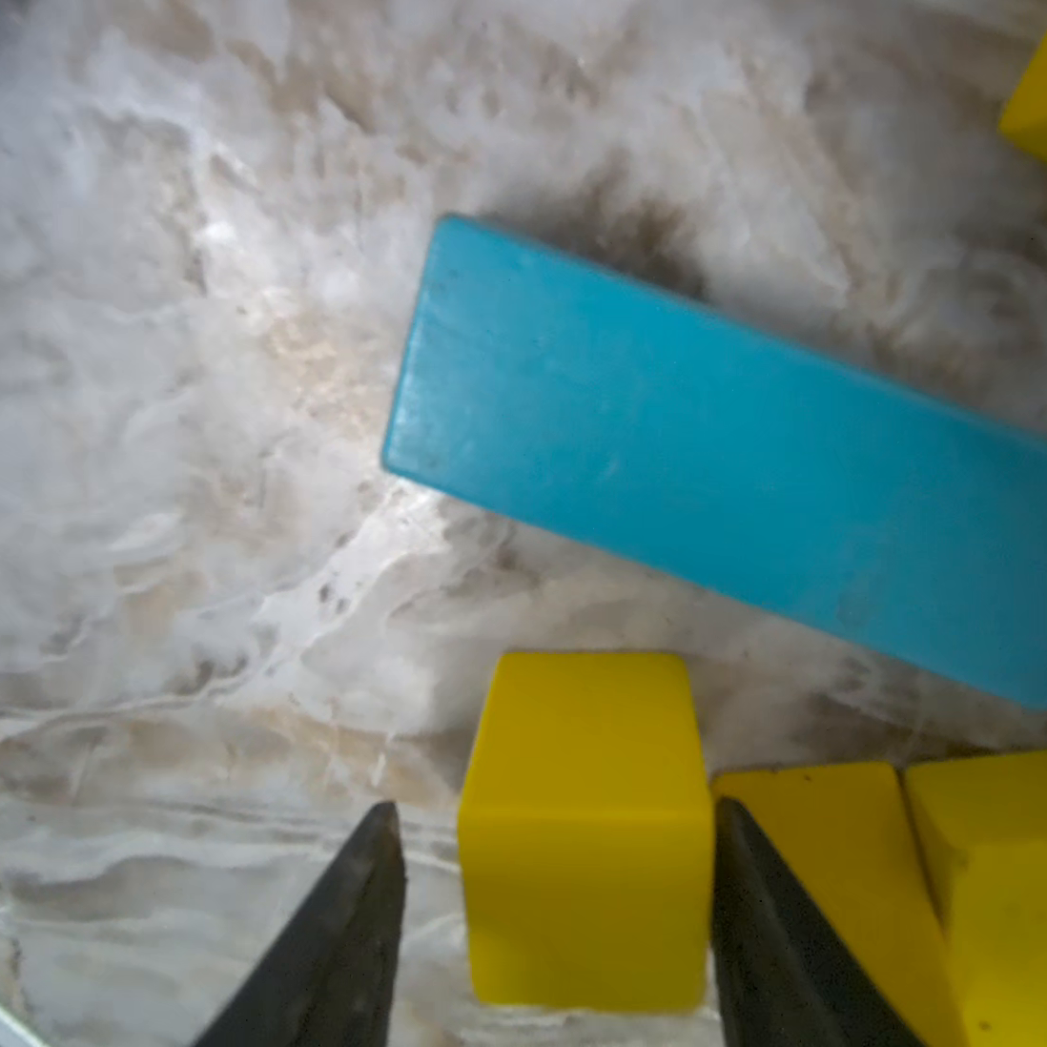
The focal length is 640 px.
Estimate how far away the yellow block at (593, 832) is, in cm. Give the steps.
Actual size ~ 3.0 cm
Endpoints: (458, 832), (712, 832)
Size in the image = 712 - 458 = 254 px
Depth = focal length * actual size / size in the image = 640 * 3.0 / 254 = 7.6 cm
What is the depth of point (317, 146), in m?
0.081
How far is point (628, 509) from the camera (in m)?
0.076
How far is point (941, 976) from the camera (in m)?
0.089
